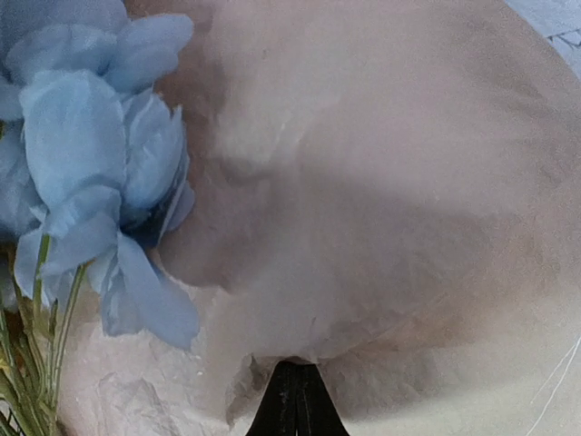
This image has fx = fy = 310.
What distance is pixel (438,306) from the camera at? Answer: roughly 0.088 meters
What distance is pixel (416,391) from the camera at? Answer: roughly 0.091 meters
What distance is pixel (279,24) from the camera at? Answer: roughly 0.087 meters
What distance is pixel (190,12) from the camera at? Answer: roughly 0.087 meters
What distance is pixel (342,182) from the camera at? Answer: roughly 0.089 meters
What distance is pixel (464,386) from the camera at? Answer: roughly 0.090 meters
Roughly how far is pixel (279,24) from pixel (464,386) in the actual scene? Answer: roughly 0.143 meters
